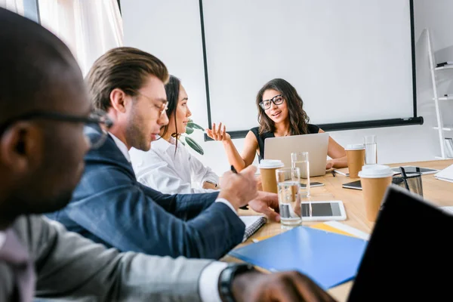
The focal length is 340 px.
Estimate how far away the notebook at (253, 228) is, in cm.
101.3
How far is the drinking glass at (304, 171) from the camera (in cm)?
135.5
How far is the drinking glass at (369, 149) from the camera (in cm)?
158.2
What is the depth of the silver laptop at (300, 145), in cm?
177.0
